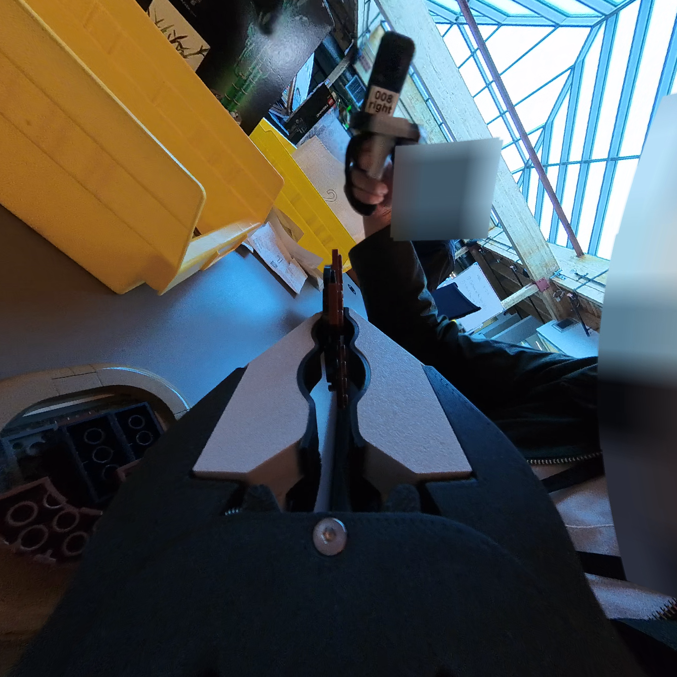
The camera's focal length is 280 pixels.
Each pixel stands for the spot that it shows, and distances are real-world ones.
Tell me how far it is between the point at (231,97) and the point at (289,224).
About 186 mm

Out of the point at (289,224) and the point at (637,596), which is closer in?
The point at (637,596)

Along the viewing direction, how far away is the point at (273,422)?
About 76 mm

